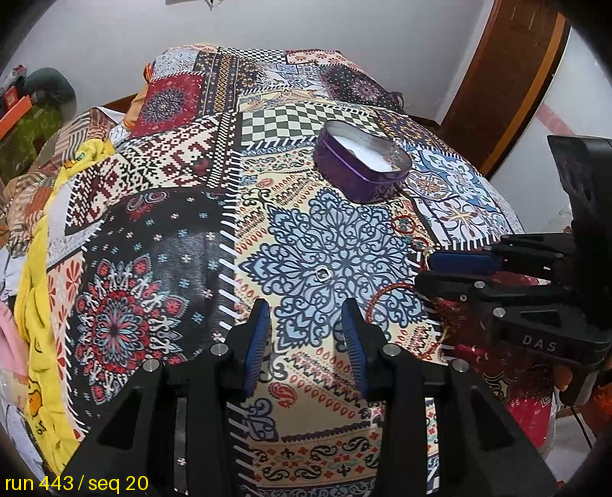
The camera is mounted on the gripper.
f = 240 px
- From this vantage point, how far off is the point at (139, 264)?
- 0.125 metres
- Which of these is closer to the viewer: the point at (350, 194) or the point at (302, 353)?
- the point at (302, 353)
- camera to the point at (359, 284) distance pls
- 0.157 metres
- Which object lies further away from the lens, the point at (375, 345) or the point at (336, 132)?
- the point at (336, 132)
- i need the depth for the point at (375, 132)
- 0.300 metres
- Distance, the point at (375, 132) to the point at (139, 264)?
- 0.324 metres
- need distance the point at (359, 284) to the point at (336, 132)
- 0.167 metres
